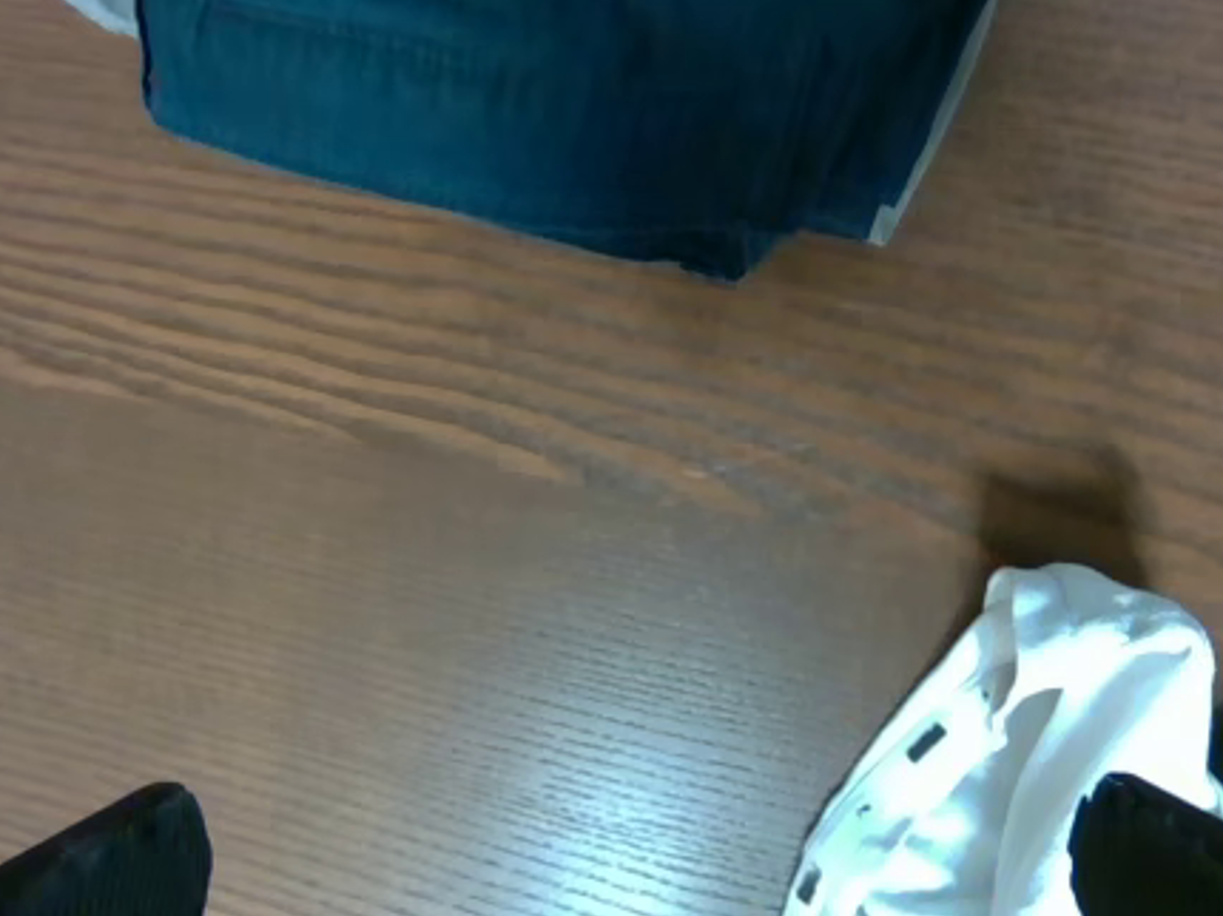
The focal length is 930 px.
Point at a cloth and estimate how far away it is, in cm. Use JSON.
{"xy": [669, 126], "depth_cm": 22.8}
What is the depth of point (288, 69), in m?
0.248
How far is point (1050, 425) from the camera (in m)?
0.281
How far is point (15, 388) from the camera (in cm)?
32.4
